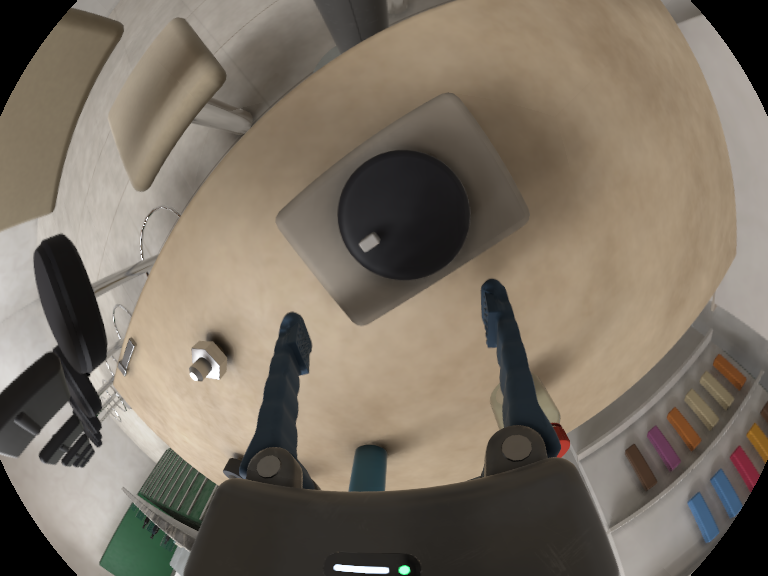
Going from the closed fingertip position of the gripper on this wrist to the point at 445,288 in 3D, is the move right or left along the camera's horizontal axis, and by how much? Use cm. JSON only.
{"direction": "right", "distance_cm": 4.9}

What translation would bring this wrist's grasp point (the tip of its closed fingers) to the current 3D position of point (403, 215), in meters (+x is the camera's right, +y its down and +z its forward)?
(0.003, -0.050, -0.071)

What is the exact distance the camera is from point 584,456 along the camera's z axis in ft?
2.800

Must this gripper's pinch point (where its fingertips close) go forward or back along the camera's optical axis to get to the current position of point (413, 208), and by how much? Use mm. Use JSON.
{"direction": "back", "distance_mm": 72}

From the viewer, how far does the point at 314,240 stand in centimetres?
13.6

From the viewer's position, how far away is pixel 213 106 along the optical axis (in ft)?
1.965

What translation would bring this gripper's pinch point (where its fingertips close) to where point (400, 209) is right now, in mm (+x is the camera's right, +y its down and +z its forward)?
(1, -53, -72)

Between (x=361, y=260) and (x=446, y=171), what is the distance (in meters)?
0.054

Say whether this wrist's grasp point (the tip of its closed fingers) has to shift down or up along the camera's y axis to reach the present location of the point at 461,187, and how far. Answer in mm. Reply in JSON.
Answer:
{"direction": "up", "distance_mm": 63}

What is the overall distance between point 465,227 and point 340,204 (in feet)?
0.182

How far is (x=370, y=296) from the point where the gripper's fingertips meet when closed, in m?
0.035

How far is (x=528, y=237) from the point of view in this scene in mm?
199

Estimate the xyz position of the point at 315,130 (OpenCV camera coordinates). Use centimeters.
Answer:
(-5.7, -13.1, 17.7)

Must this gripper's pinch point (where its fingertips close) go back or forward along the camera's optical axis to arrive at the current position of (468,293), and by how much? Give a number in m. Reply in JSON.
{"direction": "forward", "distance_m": 0.046}

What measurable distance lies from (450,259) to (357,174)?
2.18 inches

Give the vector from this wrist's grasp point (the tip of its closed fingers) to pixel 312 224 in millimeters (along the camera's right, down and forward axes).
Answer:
(-45, -54, -43)

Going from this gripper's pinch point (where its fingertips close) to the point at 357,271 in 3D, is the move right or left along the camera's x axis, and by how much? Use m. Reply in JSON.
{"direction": "left", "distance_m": 0.021}

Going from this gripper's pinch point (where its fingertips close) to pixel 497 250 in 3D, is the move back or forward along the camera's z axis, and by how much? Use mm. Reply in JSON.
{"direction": "forward", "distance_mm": 30}

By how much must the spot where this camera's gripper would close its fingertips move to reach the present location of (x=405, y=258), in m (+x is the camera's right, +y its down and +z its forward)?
(0.004, -0.033, -0.064)

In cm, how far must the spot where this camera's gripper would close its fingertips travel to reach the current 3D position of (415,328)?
7.0
